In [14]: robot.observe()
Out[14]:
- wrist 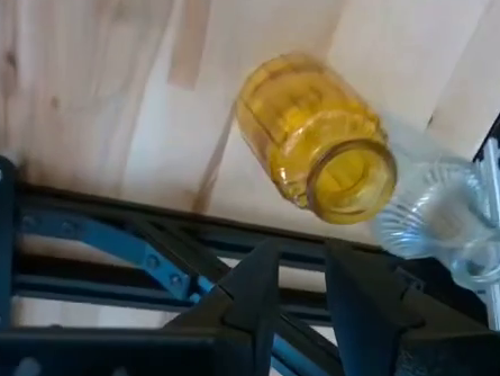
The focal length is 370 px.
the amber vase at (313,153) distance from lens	13.9 cm
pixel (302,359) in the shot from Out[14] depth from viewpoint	16.9 cm
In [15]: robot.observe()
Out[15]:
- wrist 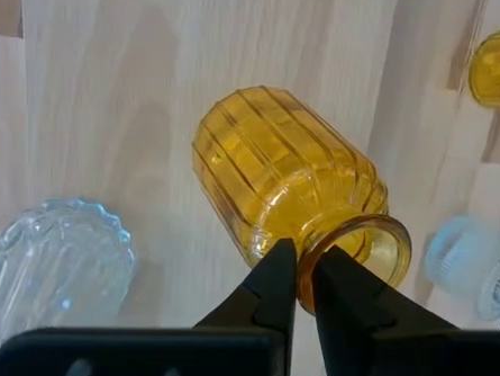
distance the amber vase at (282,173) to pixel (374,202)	3.1 cm
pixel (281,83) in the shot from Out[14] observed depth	18.5 cm
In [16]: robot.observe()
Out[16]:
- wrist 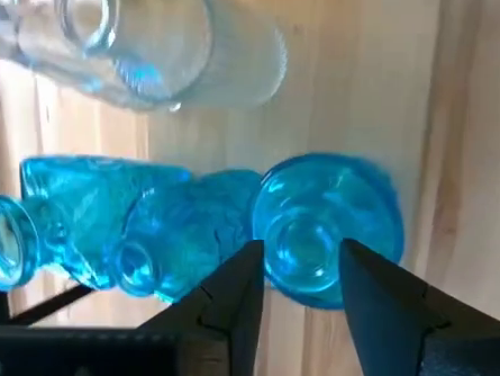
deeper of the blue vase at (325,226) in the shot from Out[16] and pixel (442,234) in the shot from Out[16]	Pixel (442,234) in the shot from Out[16]
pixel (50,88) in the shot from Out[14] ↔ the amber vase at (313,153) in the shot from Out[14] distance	15.6 cm
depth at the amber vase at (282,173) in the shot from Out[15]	11.6 cm
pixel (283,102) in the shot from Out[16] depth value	23.2 cm
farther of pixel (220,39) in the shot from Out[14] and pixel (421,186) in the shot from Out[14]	Pixel (220,39) in the shot from Out[14]
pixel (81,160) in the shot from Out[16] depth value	21.4 cm
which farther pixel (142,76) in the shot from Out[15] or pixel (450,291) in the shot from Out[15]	Pixel (450,291) in the shot from Out[15]
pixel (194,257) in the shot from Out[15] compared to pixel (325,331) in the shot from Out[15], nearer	Pixel (325,331) in the shot from Out[15]
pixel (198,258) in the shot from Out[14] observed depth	20.8 cm
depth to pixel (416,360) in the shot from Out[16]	6.0 cm
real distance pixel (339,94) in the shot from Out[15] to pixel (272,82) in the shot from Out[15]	4.4 cm
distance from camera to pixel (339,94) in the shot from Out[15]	22.3 cm
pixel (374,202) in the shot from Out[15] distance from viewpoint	11.5 cm
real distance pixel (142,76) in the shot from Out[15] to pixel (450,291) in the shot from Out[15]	29.4 cm
